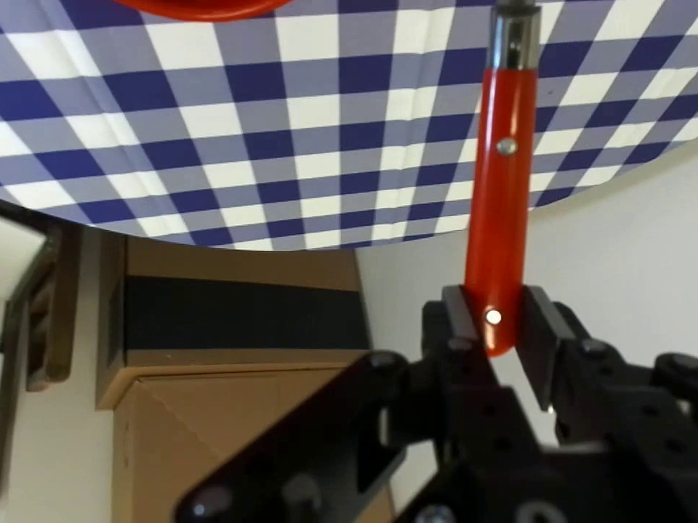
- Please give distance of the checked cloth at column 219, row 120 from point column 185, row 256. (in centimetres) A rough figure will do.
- about 72 centimetres
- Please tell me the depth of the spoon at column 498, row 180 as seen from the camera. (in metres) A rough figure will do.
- about 0.15 metres
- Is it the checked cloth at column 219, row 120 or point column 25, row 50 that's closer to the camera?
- point column 25, row 50
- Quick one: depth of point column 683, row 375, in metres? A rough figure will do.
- about 0.11 metres
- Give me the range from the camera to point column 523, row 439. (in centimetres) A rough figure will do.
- about 9 centimetres
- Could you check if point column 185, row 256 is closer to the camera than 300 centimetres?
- yes
